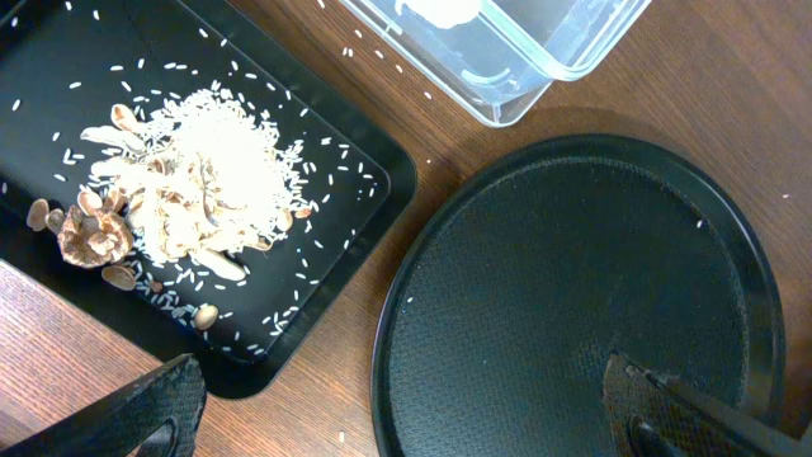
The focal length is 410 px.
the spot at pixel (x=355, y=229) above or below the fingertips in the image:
above
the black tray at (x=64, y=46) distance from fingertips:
30.8 centimetres
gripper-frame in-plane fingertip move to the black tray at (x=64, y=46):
left by 21.6 centimetres; up by 6.3 centimetres
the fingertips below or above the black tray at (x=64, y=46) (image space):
below
